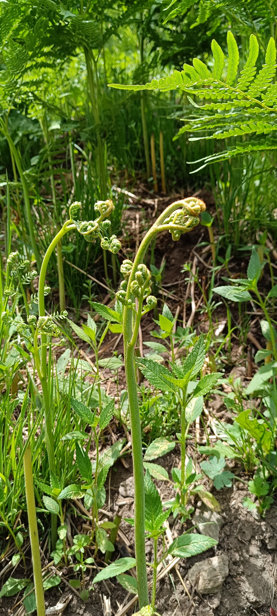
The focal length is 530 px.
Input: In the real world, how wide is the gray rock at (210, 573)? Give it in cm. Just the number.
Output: 4.7
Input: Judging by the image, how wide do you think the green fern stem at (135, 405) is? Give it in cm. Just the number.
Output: 0.9
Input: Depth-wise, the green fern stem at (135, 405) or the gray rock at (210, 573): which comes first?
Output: green fern stem
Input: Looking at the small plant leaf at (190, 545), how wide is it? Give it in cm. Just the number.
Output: 2.2
